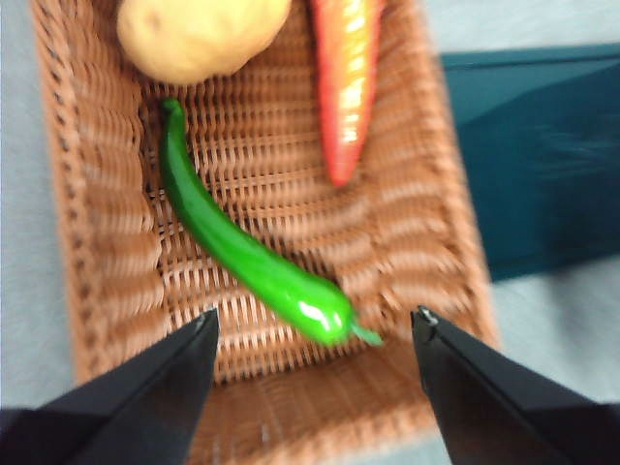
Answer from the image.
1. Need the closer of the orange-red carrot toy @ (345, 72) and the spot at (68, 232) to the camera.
The spot at (68, 232)
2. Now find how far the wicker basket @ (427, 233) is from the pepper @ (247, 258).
Approximately 0.101 m
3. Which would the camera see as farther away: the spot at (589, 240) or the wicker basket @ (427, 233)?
The spot at (589, 240)
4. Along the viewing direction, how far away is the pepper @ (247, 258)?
Approximately 0.227 m
